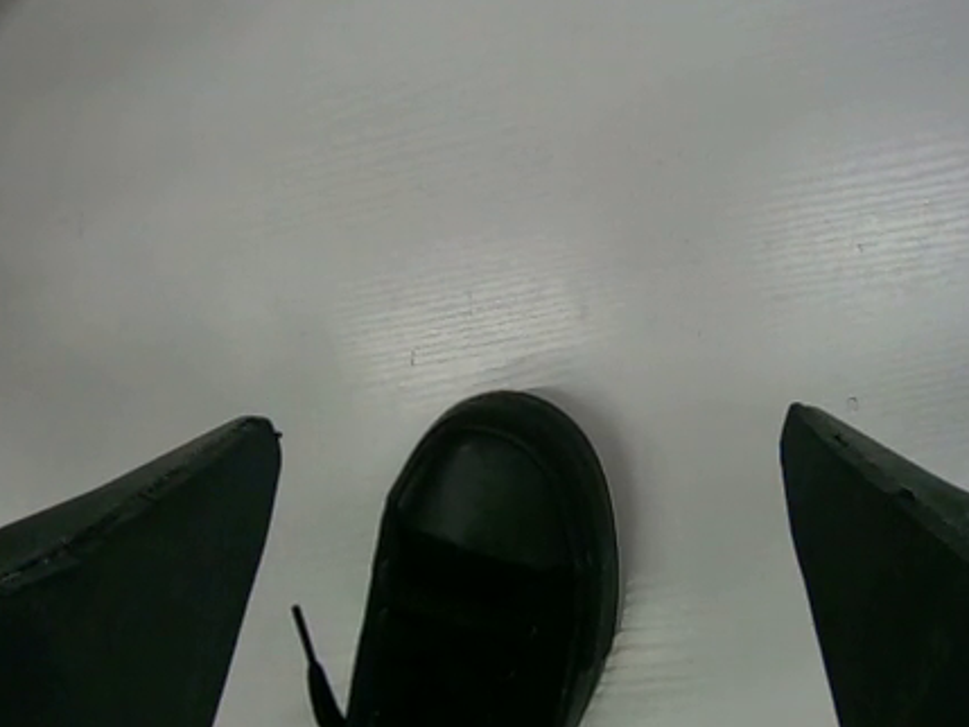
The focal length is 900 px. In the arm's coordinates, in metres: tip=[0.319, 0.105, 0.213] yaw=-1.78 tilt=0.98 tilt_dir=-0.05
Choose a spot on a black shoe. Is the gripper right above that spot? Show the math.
Black shoe: at (491, 615)
Where the gripper would land: (662, 413)
Error right in the picture ≈ -0.054 m
Error up in the picture ≈ -0.066 m
Picture right, in the arm's axes = (cos(yaw), sin(yaw)) = (cos(-1.78), sin(-1.78)) = (-0.208, -0.978)
Picture up, in the arm's axes = (-sin(yaw), cos(yaw)) = (0.978, -0.208)
Move = error right × picture right + error up × picture up = -0.054 × (-0.208, -0.978) + (-0.066) × (0.978, -0.208) = (-0.053, 0.067) m
New position = tip + move = (0.319, 0.105) + (-0.053, 0.067) = (0.266, 0.172) m
Distance to move = √((-0.053)² + 0.067²) = 0.085 m
Lined up (within 0.02 m)? 0.085 ≥ 0.02, so no
